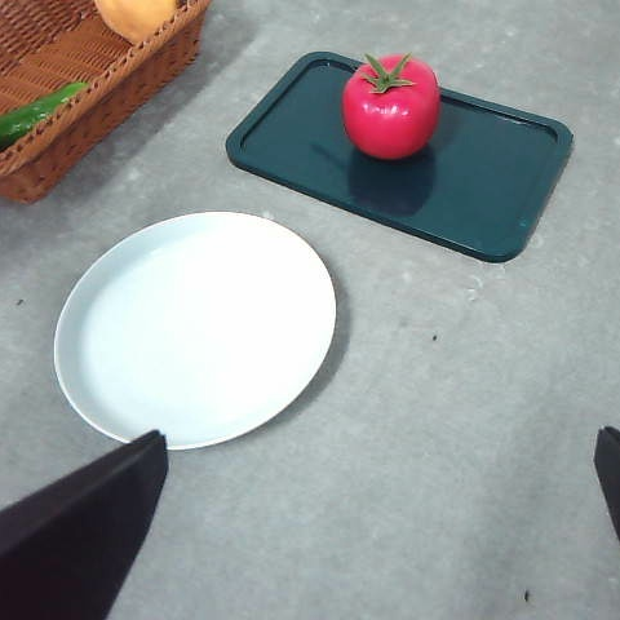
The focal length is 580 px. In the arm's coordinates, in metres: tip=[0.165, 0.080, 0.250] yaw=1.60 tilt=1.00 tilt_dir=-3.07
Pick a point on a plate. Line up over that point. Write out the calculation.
Plate: pixel (195, 330)
Going straight down, the gripper lands: below the picture
Error right in the picture ≈ -0.143 m
Error up in the picture ≈ 0.175 m
Picture right, in the arm's axes = (cos(yaw), sin(yaw)) = (cos(1.60), sin(1.60)) = (-0.029, 1.000)
Picture up, in the arm's axes = (-sin(yaw), cos(yaw)) = (-1.000, -0.029)
Move = error right × picture right + error up × picture up = -0.143 × (-0.029, 1.000) + 0.175 × (-1.000, -0.029) = (-0.171, -0.148) m
New position = tip + move = (0.165, 0.080) + (-0.171, -0.148) = (-0.006, -0.068) m
Length of the move = √((-0.171)² + (-0.148)²) = 0.226 m
Lined up before the move (within 0.02 m)? 0.226 ≥ 0.02, so no
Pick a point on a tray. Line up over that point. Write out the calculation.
Tray: pixel (500, 182)
Going straight down, the gripper lands: below the picture
Error right in the picture ≈ 0.082 m
Error up in the picture ≈ 0.314 m
Picture right, in the arm's axes = (cos(yaw), sin(yaw)) = (cos(1.60), sin(1.60)) = (-0.029, 1.000)
Picture up, in the arm's axes = (-sin(yaw), cos(yaw)) = (-1.000, -0.029)
Move = error right × picture right + error up × picture up = 0.082 × (-0.029, 1.000) + 0.314 × (-1.000, -0.029) = (-0.316, 0.073) m
New position = tip + move = (0.165, 0.080) + (-0.316, 0.073) = (-0.151, 0.153) m
Length of the move = √((-0.316)² + 0.073²) = 0.324 m
Lined up before the move (within 0.02 m)? 0.324 ≥ 0.02, so no
